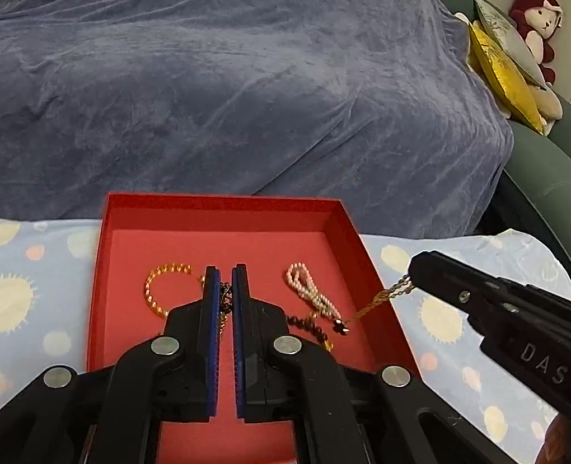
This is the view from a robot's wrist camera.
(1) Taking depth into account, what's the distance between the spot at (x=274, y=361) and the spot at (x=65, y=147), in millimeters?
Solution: 732 mm
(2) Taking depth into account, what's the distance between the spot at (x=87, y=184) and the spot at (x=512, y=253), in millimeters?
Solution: 859 mm
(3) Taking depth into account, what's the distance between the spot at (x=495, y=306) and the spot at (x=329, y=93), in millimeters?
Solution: 737 mm
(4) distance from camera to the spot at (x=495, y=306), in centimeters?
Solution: 11.8 cm
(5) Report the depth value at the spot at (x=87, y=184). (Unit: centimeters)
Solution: 67.2 cm
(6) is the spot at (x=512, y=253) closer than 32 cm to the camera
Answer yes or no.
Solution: no
